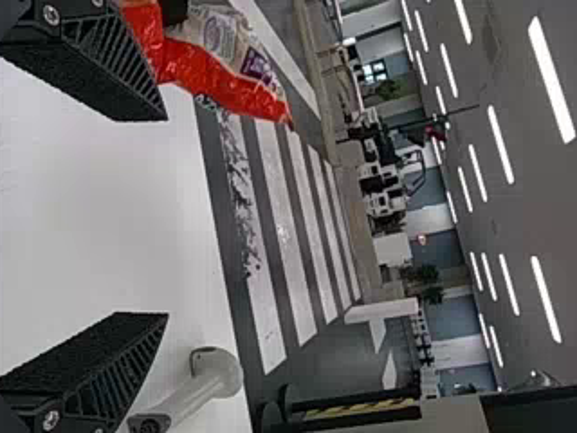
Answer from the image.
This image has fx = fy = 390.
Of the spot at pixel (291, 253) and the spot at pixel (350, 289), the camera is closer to the spot at pixel (291, 253).
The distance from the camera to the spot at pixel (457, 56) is 7.32 m.
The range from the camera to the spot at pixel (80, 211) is 0.44 m.
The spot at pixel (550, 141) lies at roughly 4.05 m from the camera.
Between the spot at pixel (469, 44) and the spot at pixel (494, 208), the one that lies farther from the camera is the spot at pixel (494, 208).
